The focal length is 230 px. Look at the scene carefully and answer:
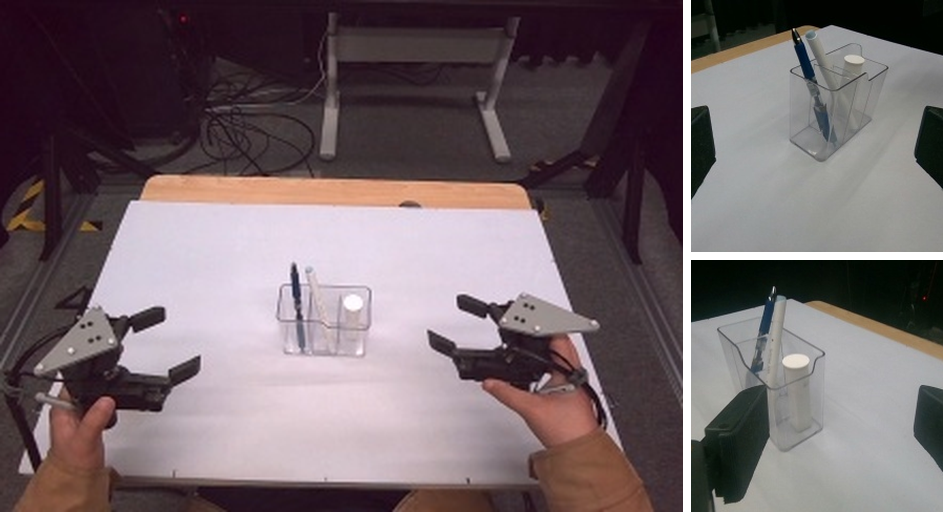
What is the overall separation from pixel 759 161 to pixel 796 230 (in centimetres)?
9.7

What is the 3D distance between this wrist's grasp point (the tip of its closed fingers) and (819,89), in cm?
12.0

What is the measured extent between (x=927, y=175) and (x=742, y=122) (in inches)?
9.97

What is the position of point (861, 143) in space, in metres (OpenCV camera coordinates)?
(0.060, 0.024, 0.317)

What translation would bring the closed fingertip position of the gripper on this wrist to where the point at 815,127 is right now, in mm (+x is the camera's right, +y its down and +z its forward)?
(-3, 0, 149)

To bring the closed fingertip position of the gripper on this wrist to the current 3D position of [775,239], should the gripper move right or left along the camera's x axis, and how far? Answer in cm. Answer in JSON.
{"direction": "left", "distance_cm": 3.9}

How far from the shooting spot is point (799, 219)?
0.22m

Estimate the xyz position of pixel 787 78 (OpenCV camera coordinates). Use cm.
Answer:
(-5.8, -9.2, 43.7)

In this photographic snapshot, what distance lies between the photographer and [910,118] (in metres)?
0.37

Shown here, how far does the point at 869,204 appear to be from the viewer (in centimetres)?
24.6

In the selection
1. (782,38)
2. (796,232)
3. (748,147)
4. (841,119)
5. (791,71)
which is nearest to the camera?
(796,232)

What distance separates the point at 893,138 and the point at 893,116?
0.05 meters

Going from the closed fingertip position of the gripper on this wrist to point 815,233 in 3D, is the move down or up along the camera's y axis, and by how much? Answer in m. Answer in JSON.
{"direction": "down", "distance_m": 0.100}

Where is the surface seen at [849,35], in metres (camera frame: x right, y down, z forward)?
(0.092, -0.257, 0.654)

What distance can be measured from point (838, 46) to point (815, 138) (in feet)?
1.25

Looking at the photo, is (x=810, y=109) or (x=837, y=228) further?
(x=810, y=109)

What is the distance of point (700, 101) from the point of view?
0.36 meters

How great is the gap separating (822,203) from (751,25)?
263.8 centimetres

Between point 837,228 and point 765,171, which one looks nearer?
point 837,228

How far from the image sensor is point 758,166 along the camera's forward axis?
269 mm

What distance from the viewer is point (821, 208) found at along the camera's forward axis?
0.24 m

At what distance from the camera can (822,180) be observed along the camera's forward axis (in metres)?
0.26

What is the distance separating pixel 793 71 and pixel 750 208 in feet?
0.49

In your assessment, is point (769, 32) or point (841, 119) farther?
point (769, 32)

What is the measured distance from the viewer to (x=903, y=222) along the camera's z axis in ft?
0.76

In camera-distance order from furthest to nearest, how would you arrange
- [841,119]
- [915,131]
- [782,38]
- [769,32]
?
[769,32] > [782,38] > [915,131] > [841,119]

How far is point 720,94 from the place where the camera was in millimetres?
377
